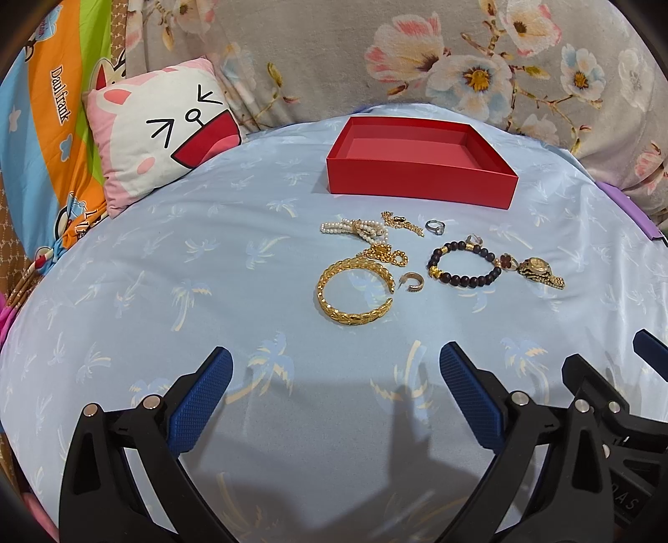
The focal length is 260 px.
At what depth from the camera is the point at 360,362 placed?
0.147m

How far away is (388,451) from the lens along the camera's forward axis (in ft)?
0.347

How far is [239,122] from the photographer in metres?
0.593

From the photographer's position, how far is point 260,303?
186 millimetres

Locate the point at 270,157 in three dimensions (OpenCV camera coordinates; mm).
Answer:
(-123, -220, 451)

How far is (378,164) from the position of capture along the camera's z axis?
0.898 ft

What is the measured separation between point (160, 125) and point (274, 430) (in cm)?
55.1

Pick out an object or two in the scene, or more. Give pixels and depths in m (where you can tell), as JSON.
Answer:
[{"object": "dark bead bracelet", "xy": [464, 279]}, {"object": "gold bangle", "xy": [355, 318]}, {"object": "pearl strand", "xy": [355, 228]}, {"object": "cartoon-face pillow", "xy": [163, 134], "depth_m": 0.375}, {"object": "silver ring", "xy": [435, 227]}, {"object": "gold watch", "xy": [541, 272], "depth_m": 0.176}]

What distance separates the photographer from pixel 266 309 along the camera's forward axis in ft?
0.595

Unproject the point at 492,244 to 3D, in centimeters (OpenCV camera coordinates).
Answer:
(15.9, -2.7, 22.3)

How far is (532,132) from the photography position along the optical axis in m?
0.442

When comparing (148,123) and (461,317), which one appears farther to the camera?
(148,123)

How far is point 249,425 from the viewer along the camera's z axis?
119 millimetres

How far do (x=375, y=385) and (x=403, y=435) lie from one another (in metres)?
0.034

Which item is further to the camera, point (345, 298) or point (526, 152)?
point (526, 152)

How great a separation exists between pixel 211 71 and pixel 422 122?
556 mm

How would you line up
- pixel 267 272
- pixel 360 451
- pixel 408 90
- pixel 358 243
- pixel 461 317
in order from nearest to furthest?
1. pixel 360 451
2. pixel 461 317
3. pixel 267 272
4. pixel 358 243
5. pixel 408 90

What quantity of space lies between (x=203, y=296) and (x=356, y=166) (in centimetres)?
21.6
